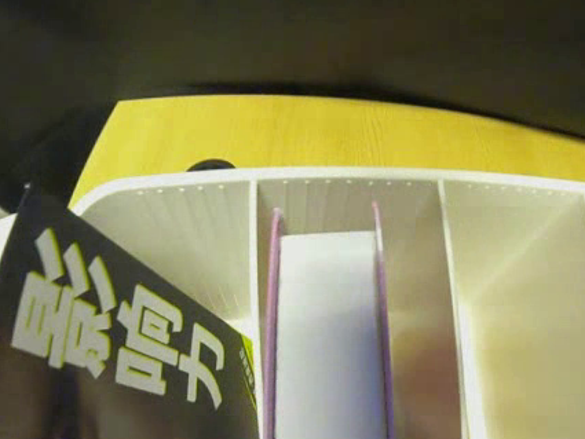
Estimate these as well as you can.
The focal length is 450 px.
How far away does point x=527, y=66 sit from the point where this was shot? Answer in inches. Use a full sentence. The camera sees point x=527, y=66 at a depth of 13.6 inches.
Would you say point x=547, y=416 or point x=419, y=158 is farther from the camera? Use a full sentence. Measured from the camera, the farther of point x=547, y=416 and point x=419, y=158 is point x=419, y=158.
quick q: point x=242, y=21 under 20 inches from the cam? Yes.
